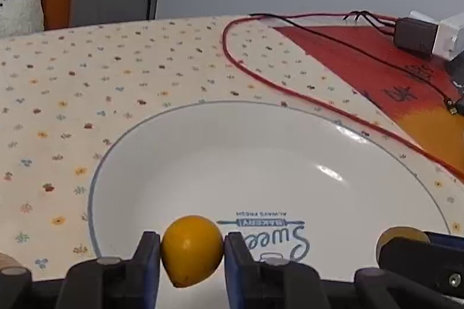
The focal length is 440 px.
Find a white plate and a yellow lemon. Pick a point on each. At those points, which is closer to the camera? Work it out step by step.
White plate: pixel (309, 191), depth ≈ 28.5 cm
Yellow lemon: pixel (192, 243), depth ≈ 14.7 cm
Compare the depths: 14.7 < 28.5
Closer: yellow lemon
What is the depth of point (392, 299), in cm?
8.1
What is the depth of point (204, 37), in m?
0.496
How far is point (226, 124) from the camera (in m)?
0.299
